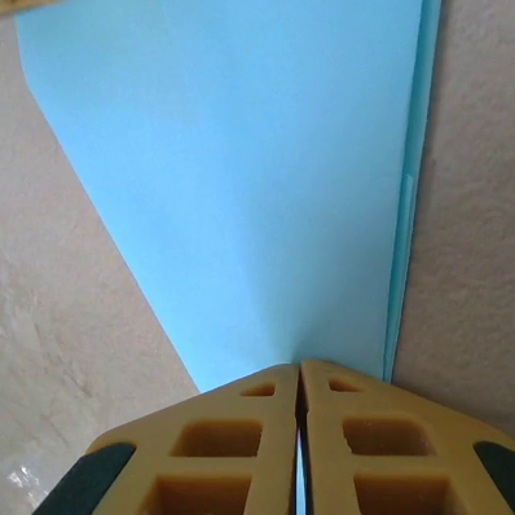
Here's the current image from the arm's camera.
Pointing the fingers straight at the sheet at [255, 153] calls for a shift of 0.9 cm to the left and 4.2 cm up.
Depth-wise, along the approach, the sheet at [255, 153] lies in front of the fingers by 0.9 cm.
